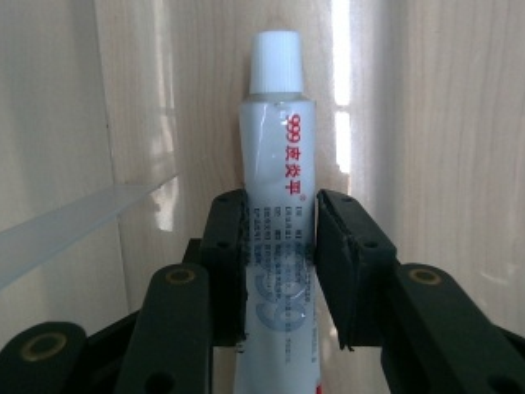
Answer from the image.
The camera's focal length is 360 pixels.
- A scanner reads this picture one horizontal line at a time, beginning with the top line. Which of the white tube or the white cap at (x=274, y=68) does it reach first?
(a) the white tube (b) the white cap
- b
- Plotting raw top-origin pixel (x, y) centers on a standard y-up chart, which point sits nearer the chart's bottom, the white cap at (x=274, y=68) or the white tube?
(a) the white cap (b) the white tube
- a
